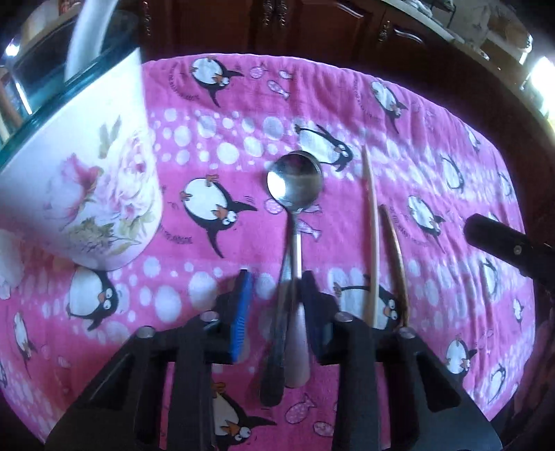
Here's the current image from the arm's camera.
* **point (321, 389) depth from viewpoint:** 9.7cm
* **point (101, 265) z distance from camera:** 10.0cm
* **camera-to-point (284, 217) distance:** 14.7cm
